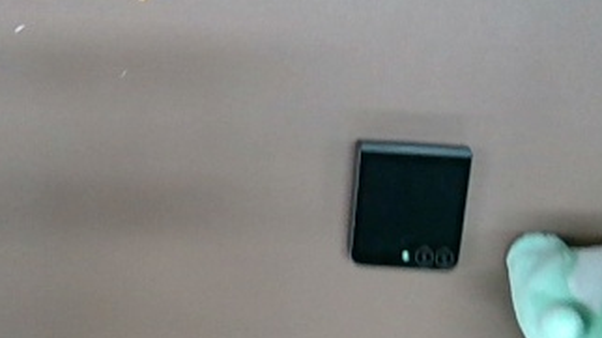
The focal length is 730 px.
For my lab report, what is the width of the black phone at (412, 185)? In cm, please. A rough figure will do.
7 cm
